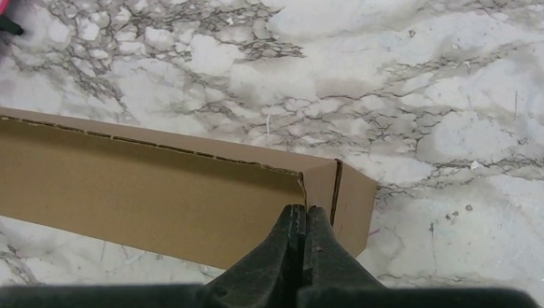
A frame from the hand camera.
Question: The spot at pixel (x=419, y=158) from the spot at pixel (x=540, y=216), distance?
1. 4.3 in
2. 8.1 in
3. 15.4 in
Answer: 1. 4.3 in

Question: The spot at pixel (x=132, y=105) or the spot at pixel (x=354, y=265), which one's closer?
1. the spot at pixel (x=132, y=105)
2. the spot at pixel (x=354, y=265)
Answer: 2. the spot at pixel (x=354, y=265)

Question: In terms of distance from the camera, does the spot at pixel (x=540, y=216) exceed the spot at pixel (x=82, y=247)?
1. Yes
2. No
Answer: 2. No

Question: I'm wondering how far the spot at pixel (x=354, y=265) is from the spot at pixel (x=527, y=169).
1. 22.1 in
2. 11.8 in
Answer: 2. 11.8 in

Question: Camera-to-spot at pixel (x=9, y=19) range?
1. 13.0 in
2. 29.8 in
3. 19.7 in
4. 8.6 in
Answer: 3. 19.7 in

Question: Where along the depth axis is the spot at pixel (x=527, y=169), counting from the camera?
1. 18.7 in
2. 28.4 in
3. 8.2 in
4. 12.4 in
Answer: 4. 12.4 in

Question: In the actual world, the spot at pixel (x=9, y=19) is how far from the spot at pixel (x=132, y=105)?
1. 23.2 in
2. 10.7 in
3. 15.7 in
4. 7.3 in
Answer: 4. 7.3 in

